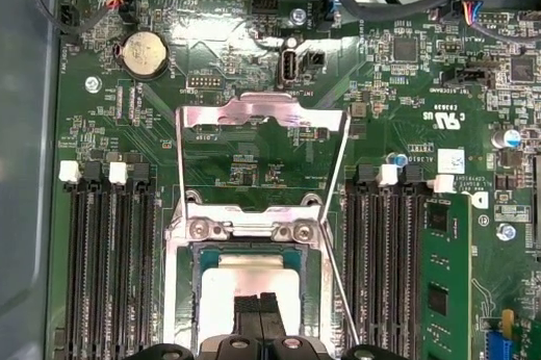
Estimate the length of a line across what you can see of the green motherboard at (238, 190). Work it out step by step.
Actual size ≈ 22.4 cm
Edges: (54, 190), (534, 191)
Size in pixels = √((534 − 54)² + (191 − 190)²) = 480 px
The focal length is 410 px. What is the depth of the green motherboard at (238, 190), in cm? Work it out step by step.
Distance = focal length × actual size / size in pixels = 410 × 22.4 / 480 = 19.1 cm
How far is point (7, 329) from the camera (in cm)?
15.4
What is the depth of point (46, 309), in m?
0.185
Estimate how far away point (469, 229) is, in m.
0.160
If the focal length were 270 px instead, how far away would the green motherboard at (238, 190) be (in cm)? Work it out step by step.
Distance = focal length × actual size / size in pixels = 270 × 22.4 / 480 = 12.6 cm
